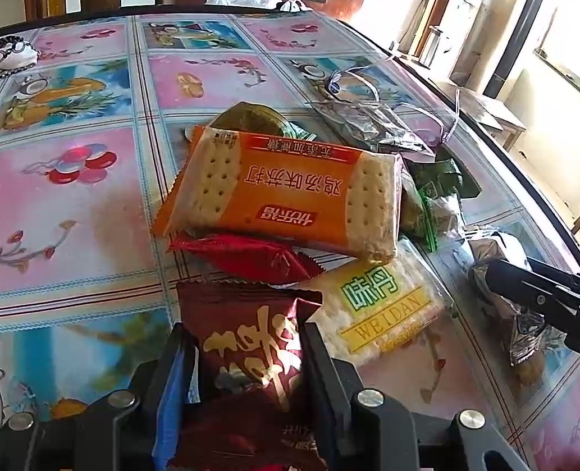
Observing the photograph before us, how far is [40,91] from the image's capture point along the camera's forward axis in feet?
0.773

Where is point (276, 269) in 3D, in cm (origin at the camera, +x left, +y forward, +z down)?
(0.6, 15.3, 1.5)

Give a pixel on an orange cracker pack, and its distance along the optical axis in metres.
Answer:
(287,196), 0.164 metres

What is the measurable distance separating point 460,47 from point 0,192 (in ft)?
9.051

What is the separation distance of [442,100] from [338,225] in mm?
358

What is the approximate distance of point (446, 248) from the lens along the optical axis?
228 millimetres

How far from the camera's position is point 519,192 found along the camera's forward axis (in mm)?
302

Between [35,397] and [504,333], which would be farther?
[504,333]

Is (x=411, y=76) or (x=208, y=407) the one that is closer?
(x=208, y=407)

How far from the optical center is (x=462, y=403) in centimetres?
15.5

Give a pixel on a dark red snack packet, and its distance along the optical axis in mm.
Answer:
(247, 346), 99 mm

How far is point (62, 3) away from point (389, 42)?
191.5cm

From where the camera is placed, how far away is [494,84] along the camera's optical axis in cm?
222.9

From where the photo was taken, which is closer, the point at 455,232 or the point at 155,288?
the point at 155,288

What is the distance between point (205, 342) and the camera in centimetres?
10.1

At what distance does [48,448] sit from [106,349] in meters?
0.078

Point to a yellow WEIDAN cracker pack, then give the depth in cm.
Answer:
(382, 307), 15.6 cm

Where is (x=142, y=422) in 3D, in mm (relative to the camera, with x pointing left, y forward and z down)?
(33, 66, 43)

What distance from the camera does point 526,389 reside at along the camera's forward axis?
0.553ft

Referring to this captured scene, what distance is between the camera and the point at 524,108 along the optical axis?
216.2 cm
